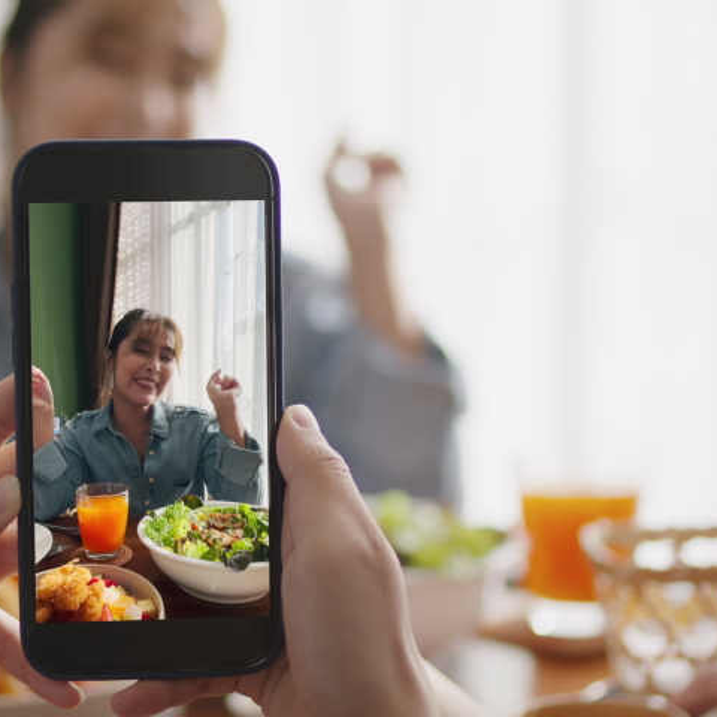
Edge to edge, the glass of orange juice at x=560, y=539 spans 7.1 cm.
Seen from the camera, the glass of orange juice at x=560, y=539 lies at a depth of 81.7 cm.
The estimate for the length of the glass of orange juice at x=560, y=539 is 11.8 cm.
